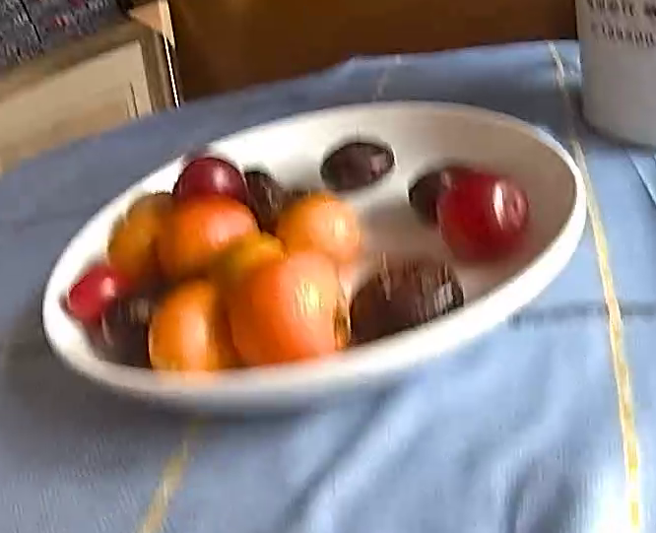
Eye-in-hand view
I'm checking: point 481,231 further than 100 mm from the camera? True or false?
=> true
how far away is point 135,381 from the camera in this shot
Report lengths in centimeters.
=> about 19.0 cm
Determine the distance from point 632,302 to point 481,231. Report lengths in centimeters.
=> about 6.9 cm
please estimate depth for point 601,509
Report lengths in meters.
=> about 0.152 m
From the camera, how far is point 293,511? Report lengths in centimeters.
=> about 17.9 cm
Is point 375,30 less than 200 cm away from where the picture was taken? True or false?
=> true
